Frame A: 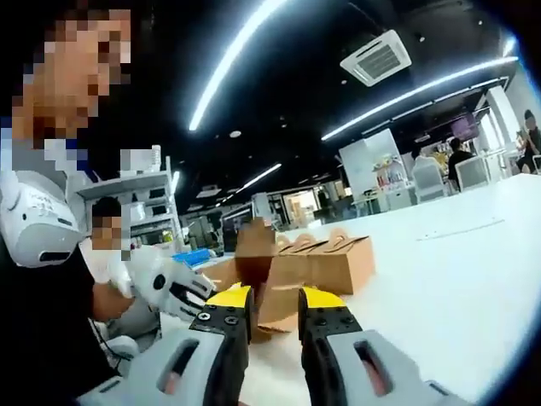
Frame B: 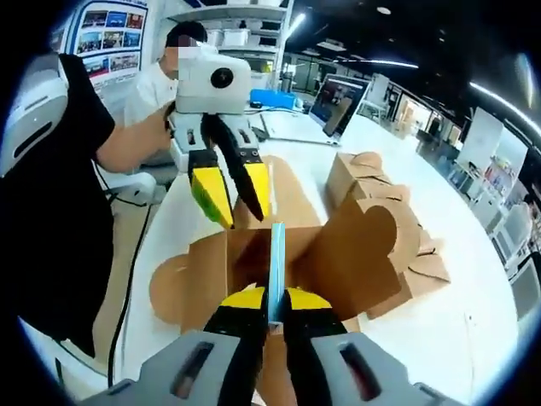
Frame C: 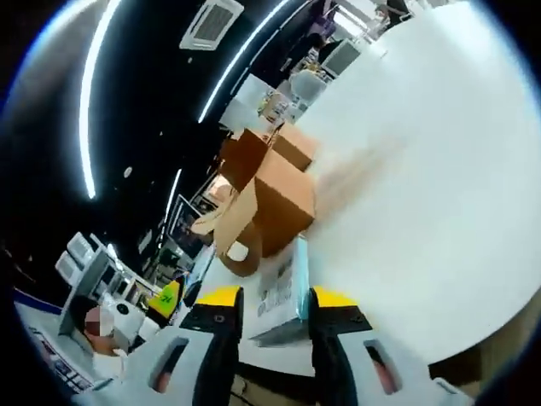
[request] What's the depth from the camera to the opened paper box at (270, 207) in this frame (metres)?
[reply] 0.2 metres
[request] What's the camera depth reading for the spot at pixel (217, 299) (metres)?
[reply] 0.1 metres
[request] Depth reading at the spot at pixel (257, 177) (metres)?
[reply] 0.2 metres
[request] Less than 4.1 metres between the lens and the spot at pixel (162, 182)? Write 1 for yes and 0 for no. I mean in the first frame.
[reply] 1
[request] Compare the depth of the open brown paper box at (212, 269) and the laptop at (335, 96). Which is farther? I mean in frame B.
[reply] the laptop
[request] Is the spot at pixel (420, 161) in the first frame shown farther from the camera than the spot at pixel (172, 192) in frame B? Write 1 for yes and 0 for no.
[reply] 1
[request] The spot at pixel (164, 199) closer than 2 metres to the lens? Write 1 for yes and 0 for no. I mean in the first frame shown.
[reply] 0
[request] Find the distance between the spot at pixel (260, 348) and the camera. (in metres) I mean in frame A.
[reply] 0.2 metres
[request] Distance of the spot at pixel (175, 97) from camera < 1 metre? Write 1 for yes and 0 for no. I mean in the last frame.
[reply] 0
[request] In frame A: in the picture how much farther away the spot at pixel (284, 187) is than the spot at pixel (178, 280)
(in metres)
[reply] 5.3 metres
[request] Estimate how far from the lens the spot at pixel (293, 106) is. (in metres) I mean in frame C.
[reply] 3.5 metres
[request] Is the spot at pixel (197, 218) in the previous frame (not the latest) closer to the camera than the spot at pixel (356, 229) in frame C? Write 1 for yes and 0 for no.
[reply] 0
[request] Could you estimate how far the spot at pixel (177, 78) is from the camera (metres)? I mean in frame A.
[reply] 1.6 metres
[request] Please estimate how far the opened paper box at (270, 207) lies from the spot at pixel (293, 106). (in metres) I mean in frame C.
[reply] 3.9 metres
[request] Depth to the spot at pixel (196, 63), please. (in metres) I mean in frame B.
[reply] 0.1 metres
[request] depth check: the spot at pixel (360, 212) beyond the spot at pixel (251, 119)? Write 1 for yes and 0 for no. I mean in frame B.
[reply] 0
